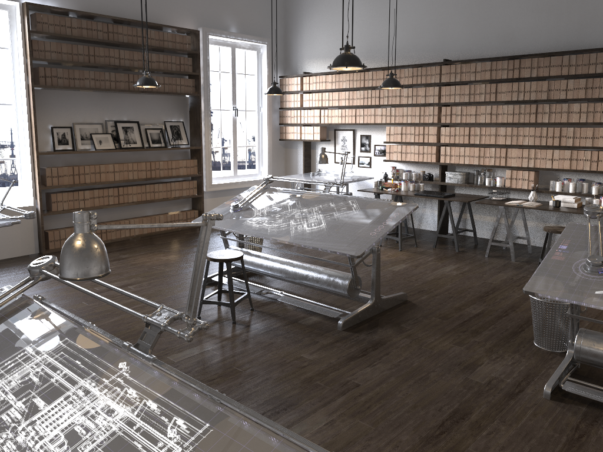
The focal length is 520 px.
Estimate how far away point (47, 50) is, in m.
6.367
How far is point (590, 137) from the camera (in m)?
5.997
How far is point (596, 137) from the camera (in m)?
5.955
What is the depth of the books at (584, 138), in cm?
607.9
